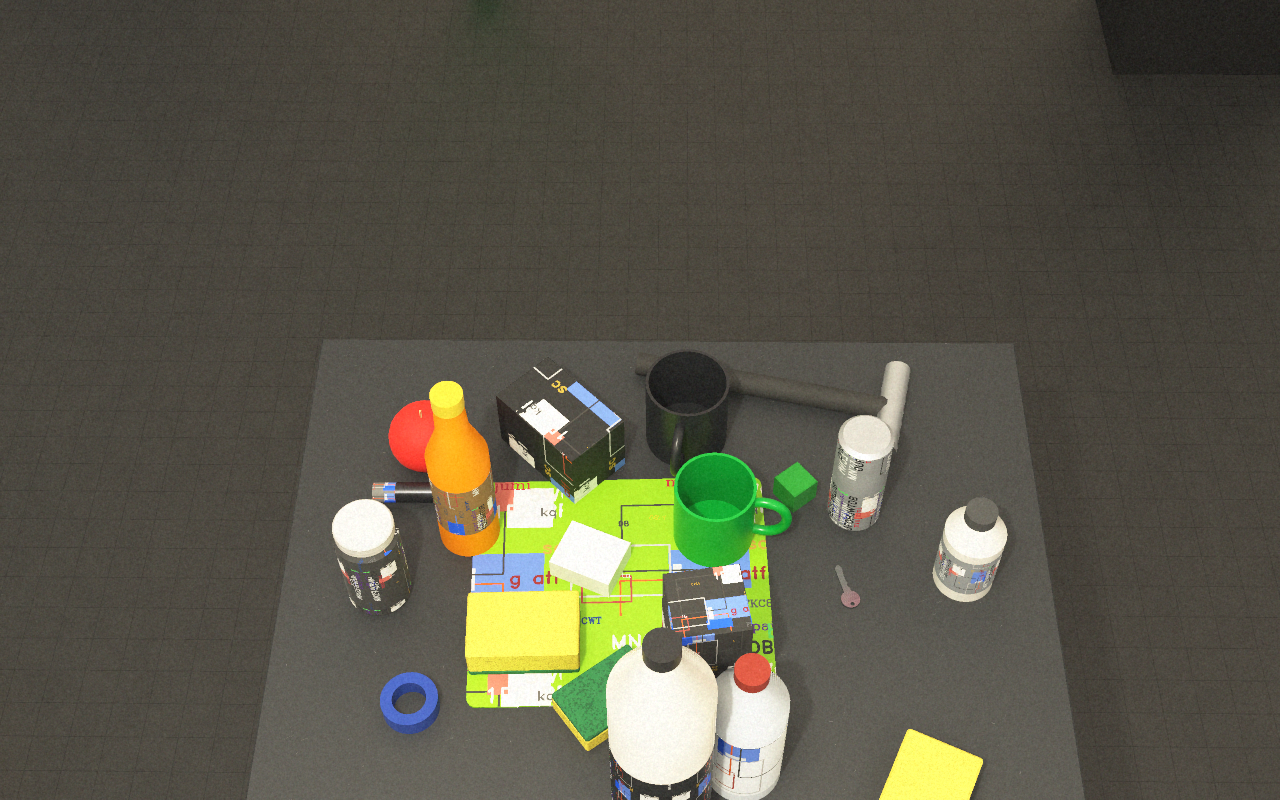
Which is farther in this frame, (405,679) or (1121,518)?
(1121,518)

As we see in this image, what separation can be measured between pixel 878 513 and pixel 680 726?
1.495ft

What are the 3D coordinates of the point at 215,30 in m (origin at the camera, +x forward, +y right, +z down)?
(3.322, -0.877, -0.763)

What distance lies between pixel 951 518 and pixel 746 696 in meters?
0.316

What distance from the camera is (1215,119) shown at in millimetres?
3143

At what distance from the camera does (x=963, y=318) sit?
285.1 cm

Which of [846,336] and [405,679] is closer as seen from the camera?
[405,679]

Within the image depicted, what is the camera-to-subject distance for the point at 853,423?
1.534 meters

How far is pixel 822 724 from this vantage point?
58.85 inches

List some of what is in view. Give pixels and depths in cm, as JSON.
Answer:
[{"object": "block", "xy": [795, 487], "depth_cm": 161.4}, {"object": "jar", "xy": [371, 557], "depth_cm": 148.1}]

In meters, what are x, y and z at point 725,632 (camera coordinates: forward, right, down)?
(1.338, 0.071, 0.194)

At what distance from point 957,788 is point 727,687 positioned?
9.54 inches

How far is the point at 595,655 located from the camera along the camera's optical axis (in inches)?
60.50

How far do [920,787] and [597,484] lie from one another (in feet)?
1.480

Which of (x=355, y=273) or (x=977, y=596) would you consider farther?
(x=355, y=273)

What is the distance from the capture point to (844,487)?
5.124 ft

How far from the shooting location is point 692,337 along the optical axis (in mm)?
2831

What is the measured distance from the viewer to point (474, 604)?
5.008ft
